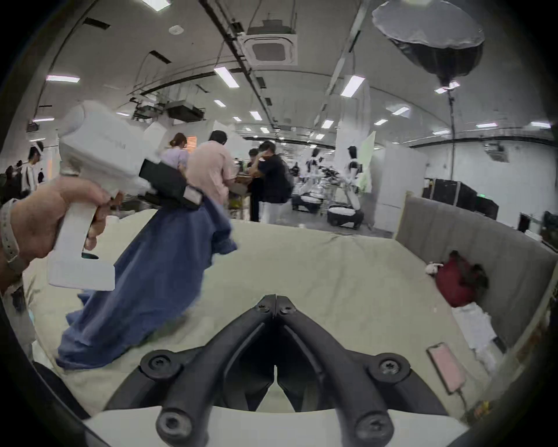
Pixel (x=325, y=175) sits 3.42 meters from the camera.
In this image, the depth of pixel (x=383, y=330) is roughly 0.32 meters.
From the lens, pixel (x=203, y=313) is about 0.33 meters away.
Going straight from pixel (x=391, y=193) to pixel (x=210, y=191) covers 3.08 meters.
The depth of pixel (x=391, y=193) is 2.67 meters.
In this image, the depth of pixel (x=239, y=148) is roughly 7.16 meters.
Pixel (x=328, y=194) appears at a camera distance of 4.10 meters.
